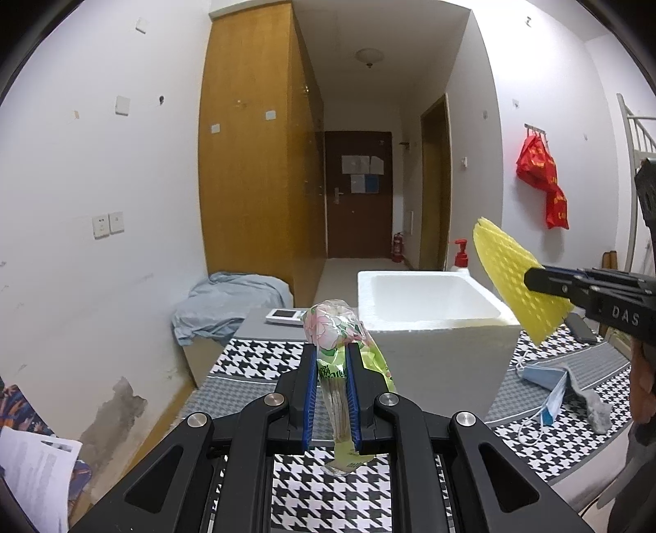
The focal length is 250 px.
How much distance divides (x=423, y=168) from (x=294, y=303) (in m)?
2.167

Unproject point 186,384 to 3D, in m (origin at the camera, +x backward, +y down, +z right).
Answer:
(-1.222, 0.578, -0.838)

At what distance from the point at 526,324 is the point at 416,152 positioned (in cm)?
323.4

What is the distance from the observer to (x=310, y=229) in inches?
92.54

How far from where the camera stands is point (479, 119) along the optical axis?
123.6 centimetres

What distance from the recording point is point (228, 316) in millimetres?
1108

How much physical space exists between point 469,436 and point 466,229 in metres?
1.999

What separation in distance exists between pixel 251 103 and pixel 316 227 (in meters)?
1.687

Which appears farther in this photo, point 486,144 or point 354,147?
point 354,147

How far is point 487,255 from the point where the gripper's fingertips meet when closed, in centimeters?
15.3

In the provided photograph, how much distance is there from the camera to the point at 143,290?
933 millimetres

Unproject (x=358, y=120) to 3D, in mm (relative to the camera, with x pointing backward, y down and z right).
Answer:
(-3303, -2561, 437)

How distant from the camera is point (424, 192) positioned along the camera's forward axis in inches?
103.33

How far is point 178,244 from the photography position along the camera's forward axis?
3.952 feet

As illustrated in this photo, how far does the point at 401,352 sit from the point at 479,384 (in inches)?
4.32

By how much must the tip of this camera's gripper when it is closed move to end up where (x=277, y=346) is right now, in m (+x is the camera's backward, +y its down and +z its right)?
(-0.347, 0.084, -0.103)

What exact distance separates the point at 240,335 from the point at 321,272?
2.814 meters

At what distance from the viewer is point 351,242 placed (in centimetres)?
398.6

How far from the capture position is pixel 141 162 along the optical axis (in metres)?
0.819

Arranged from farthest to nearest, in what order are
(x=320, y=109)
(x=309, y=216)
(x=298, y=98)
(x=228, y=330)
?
1. (x=320, y=109)
2. (x=309, y=216)
3. (x=298, y=98)
4. (x=228, y=330)

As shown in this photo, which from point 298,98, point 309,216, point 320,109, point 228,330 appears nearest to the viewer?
point 228,330

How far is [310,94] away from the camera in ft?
6.525

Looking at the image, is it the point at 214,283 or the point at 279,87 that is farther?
the point at 214,283

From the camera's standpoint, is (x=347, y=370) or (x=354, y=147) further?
(x=354, y=147)

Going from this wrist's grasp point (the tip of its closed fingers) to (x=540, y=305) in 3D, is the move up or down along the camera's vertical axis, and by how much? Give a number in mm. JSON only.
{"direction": "up", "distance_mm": 19}

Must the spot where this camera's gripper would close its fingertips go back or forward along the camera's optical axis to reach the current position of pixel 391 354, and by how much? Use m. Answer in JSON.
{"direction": "forward", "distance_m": 0.089}

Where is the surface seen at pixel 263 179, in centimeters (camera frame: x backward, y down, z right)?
(-133.4, -61.2, -38.7)
